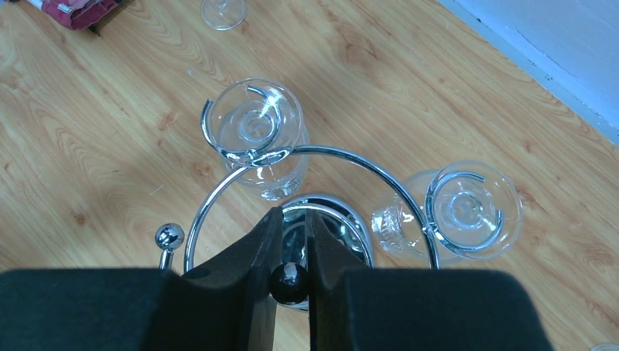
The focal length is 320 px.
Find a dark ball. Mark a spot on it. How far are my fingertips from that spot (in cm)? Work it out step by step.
Where the fingertips would meet: at (294, 215), depth ≈ 14.9 cm
Dark ball: at (289, 276), depth ≈ 10.0 cm
Ahead = object depth − fingertip depth = 10.0 − 14.9 = -4.9 cm
Right of the fingertips ≈ 0.0 cm
Down from the fingertips ≈ 1.3 cm
Total distance = √(ahead² + right² + down²) = √((-4.9)² + 0.0² + 1.3²) = 5.1 cm
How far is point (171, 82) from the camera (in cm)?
44.9
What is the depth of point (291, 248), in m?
0.389
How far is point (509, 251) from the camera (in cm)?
40.3
